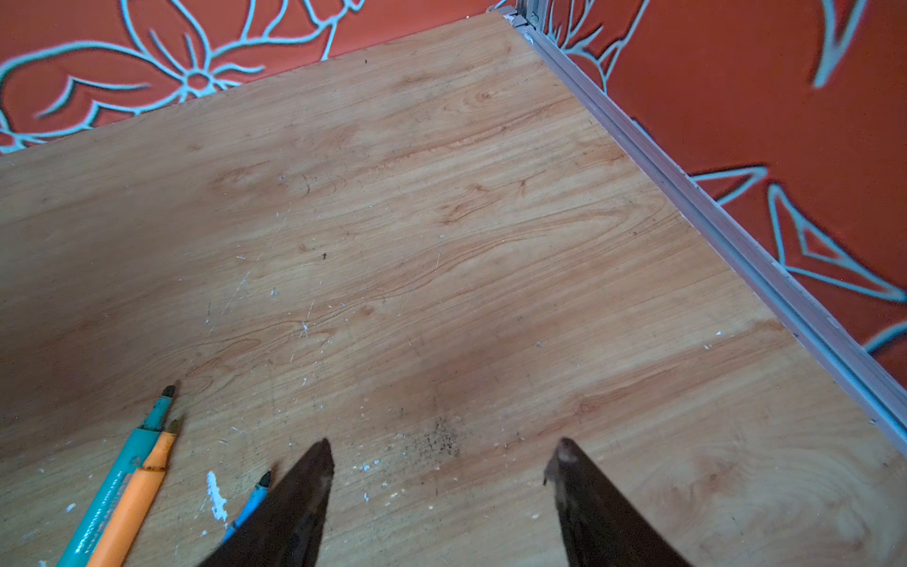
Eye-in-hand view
The forward distance from the fingertips along the tool axis to the blue pen at <140, 443> is 7.2 centimeters.
The left/right gap between the gripper fingers and the orange pen at <115, 544> measures 18.0 centimeters left.
Compared with the fingertips, the blue pen at <140, 443> sits off to the side by 18.6 centimeters left.
According to the wrist camera, the orange pen at <115, 544> sits relative to the claw's center line at 11.6 centimeters down.
